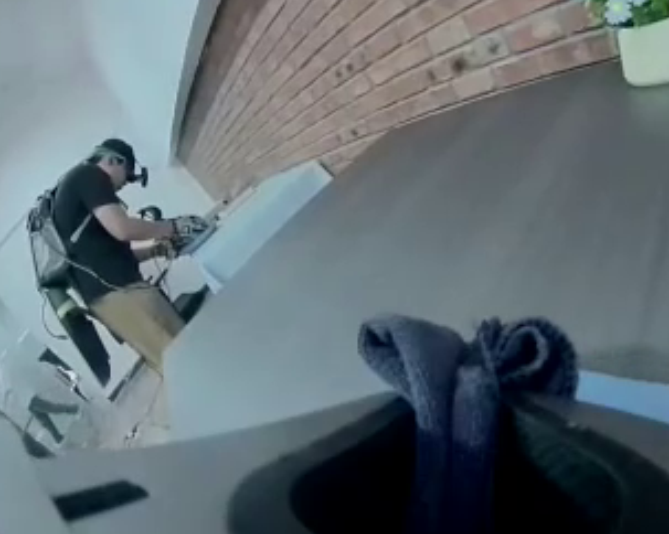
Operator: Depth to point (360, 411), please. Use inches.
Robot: About 3.6 in.
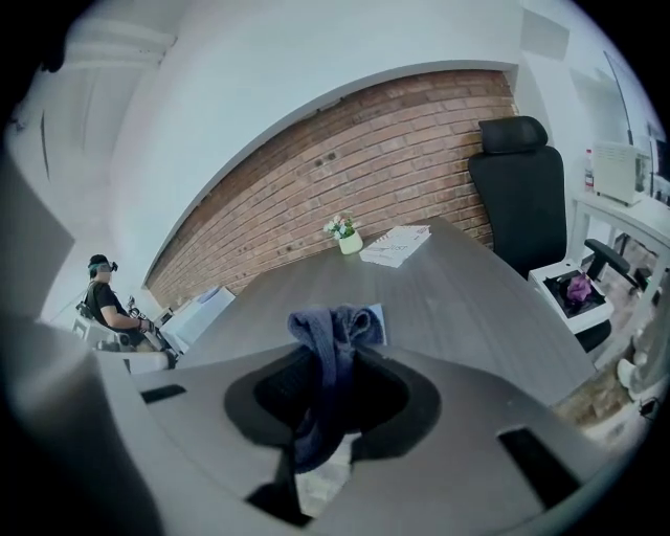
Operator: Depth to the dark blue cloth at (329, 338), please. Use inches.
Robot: About 3.5 in.
